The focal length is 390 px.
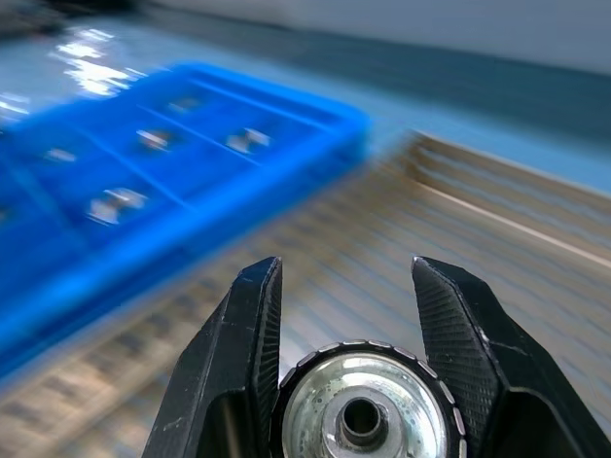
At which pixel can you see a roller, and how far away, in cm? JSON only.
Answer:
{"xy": [361, 413], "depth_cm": 7.1}

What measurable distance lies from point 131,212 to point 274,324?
195 mm

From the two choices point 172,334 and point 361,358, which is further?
point 172,334

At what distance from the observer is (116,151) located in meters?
0.297

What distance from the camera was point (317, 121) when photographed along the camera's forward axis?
0.892 ft

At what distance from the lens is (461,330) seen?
7.1cm

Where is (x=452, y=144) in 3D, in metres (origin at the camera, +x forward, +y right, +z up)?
(0.252, 0.097, 0.056)

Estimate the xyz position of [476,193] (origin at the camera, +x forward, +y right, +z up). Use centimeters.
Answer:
(24.7, 11.0, 2.3)

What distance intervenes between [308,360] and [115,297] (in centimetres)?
13.5

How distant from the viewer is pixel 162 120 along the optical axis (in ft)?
1.087

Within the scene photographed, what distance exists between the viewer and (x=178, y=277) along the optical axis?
199 mm

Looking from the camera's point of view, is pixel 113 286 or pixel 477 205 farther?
pixel 477 205

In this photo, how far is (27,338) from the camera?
16.1cm

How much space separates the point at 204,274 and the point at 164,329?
35mm

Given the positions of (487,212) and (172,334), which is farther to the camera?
(487,212)

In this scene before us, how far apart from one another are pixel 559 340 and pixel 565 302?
0.077ft

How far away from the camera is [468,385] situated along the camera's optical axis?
68mm

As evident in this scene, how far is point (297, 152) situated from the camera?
0.236 m
